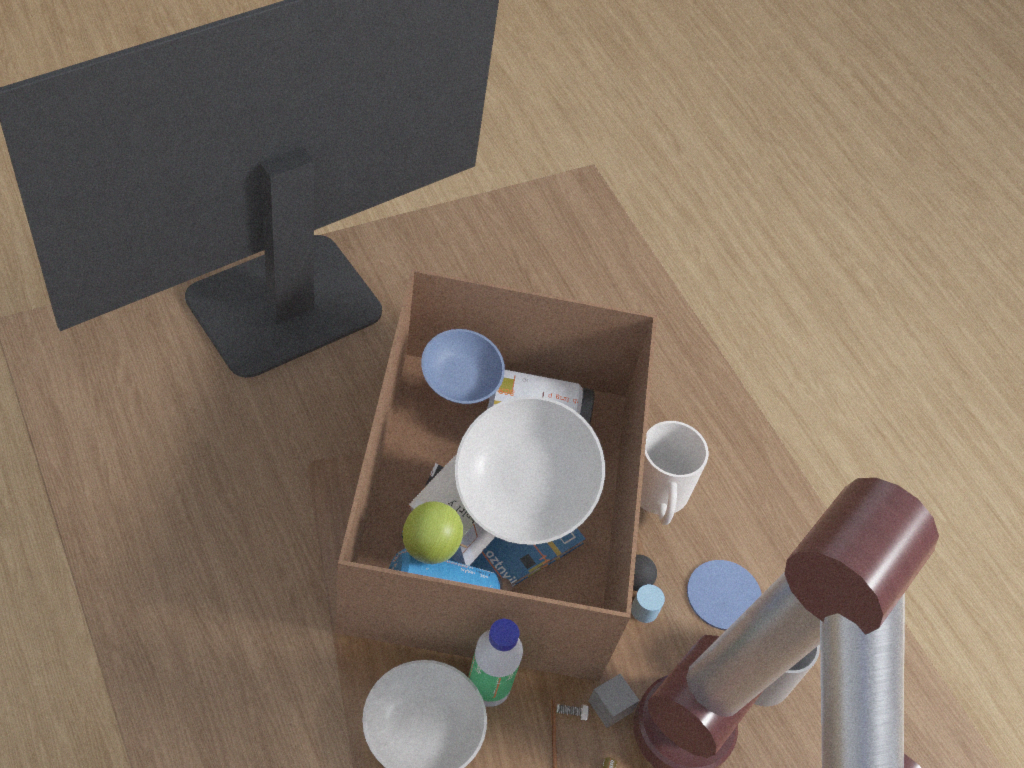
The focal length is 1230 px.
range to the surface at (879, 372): 2.87 m
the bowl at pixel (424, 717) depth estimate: 1.33 m
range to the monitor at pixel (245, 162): 1.38 m
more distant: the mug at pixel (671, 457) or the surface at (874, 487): the mug at pixel (671, 457)
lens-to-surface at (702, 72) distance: 3.42 m
